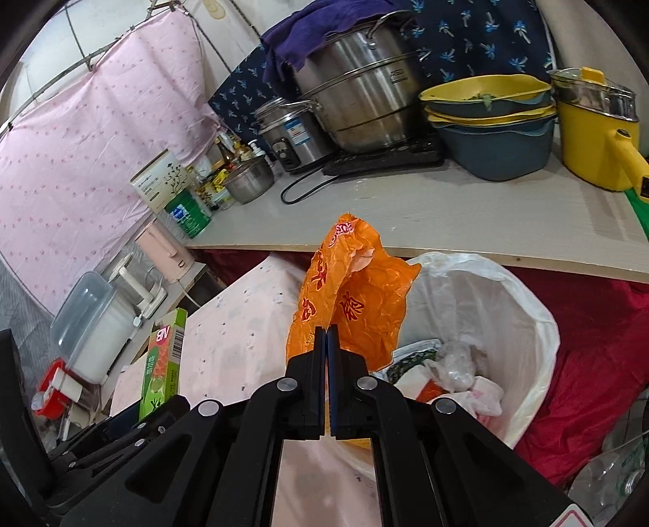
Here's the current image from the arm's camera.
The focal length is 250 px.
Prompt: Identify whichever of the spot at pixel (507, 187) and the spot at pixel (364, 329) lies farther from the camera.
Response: the spot at pixel (507, 187)

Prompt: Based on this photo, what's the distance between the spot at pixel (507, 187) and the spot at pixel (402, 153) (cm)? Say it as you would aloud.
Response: twenty-one centimetres

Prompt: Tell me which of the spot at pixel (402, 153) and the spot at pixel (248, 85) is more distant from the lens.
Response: the spot at pixel (248, 85)

